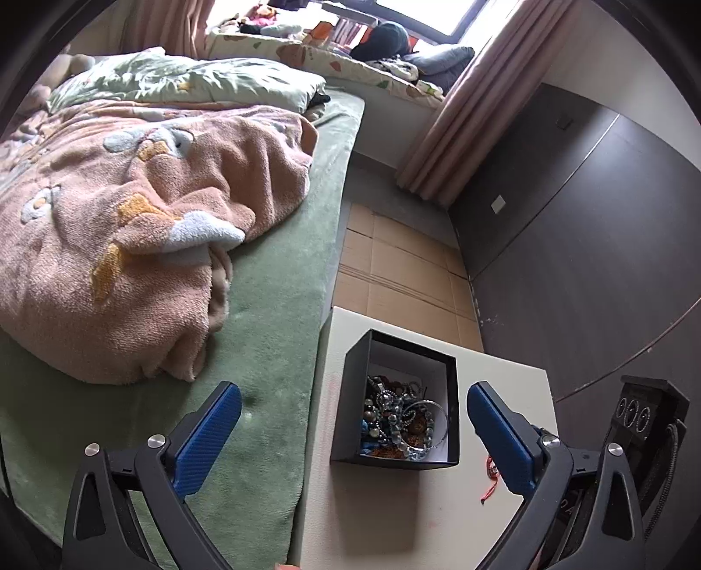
Is point <122, 307> less than 0.061 m out from the lens?
Answer:
no
Please report the distance between the lens and point <498, 407>. I need it in metres. A rough figure will do.
Answer:
About 0.09 m.
I'd like the distance from the camera to point <348, 457>. I need it in metres. A rough figure will do.
Answer:
Point <348, 457> sits about 0.19 m away.
between point <466, 482> and point <144, 219> which is further from camera
Answer:
Point <466, 482> lies farther out.
How far from the camera would you say point <511, 120> is in metres? A rough figure will do.
Answer:
The depth is 1.10 m.
What's the camera's distance to point <135, 239> in metres? A rough figure will do.
Answer:
0.15 m.
